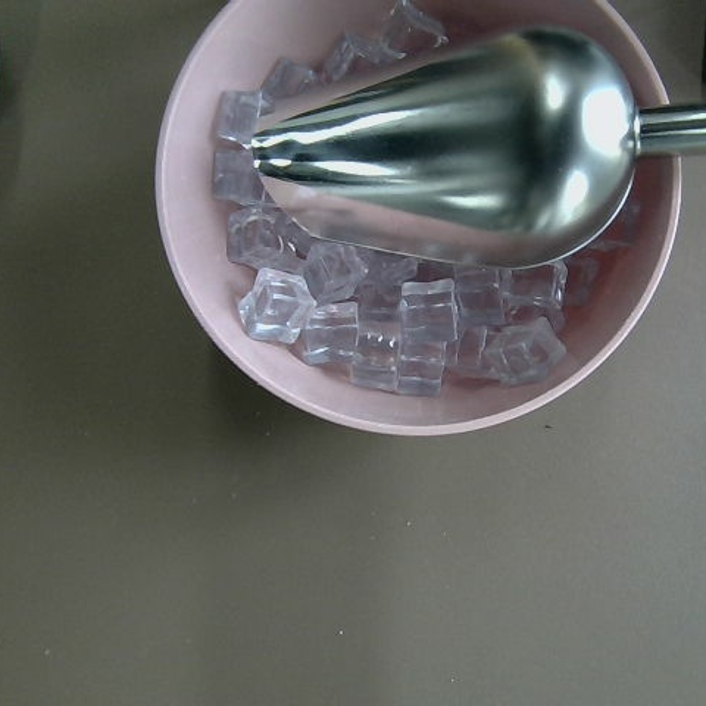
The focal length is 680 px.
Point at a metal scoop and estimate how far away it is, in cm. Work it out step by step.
Position in the image: (487, 153)
Opposite edges: (554, 28), (608, 221)
Size in pixels = √((608 − 554)² + (221 − 28)²) = 200 px
Physical size ≈ 7.2 cm
Distance from the camera = focal length × physical size / size in pixels = 680 × 7.2 / 200 = 24.5 cm
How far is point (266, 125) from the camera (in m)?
0.273
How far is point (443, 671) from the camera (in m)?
0.338
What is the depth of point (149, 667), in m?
0.338
